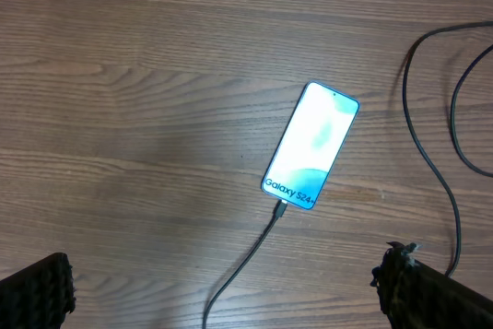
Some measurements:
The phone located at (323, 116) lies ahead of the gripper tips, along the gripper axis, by 307 mm.
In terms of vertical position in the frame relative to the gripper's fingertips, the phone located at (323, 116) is further up.
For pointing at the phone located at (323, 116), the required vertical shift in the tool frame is down.
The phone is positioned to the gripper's right.
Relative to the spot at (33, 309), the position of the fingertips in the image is higher.
